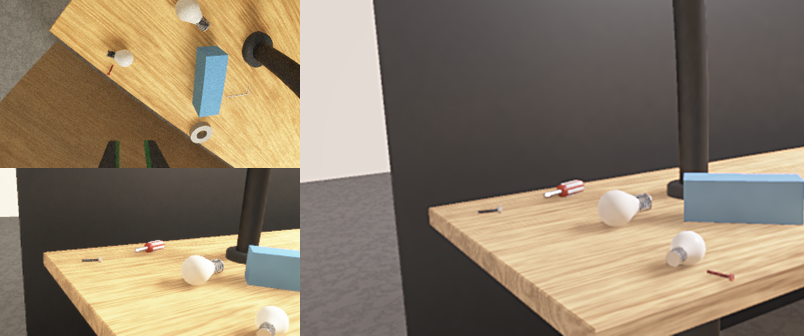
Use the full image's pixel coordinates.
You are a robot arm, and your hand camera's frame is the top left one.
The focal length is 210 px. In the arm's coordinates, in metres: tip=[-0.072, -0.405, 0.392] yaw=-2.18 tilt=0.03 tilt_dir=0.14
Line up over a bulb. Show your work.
Bulb: at (121, 56)
Spot straight below the gripper: (125, 27)
Offset right in the image ~ -0.006 m
Offset up in the image ~ -0.052 m
Image right, in the arm's axes = (cos(yaw), sin(yaw)) = (cos(-2.18), sin(-2.18)) = (-0.572, -0.820)
Image up, in the arm's axes = (-sin(yaw), cos(yaw)) = (0.820, -0.572)
Move = offset right * image right + offset up * image up = -0.006 * (-0.572, -0.820) + (-0.052) * (0.820, -0.572) = (-0.039, 0.035) m
Target = tip + move = (-0.072, -0.405) + (-0.039, 0.035) = (-0.111, -0.370) m
Distance to move = sqrt((-0.039)**2 + 0.035**2) = 0.052 m
Lined up before the move (within 0.02 m)? 0.052 >= 0.02, so no
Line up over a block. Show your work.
Block: at (209, 80)
Spot straight below the gripper: (125, 27)
Offset right in the image ~ 0.179 m
Offset up in the image ~ -0.090 m
Image right, in the arm's axes = (cos(yaw), sin(yaw)) = (cos(-2.18), sin(-2.18)) = (-0.572, -0.820)
Image up, in the arm's axes = (-sin(yaw), cos(yaw)) = (0.820, -0.572)
Move = offset right * image right + offset up * image up = 0.179 * (-0.572, -0.820) + (-0.090) * (0.820, -0.572) = (-0.176, -0.095) m
Target = tip + move = (-0.072, -0.405) + (-0.176, -0.095) = (-0.248, -0.500) m
Distance to move = sqrt((-0.176)**2 + (-0.095)**2) = 0.200 m
Lined up before the move (within 0.02 m)? 0.200 >= 0.02, so no
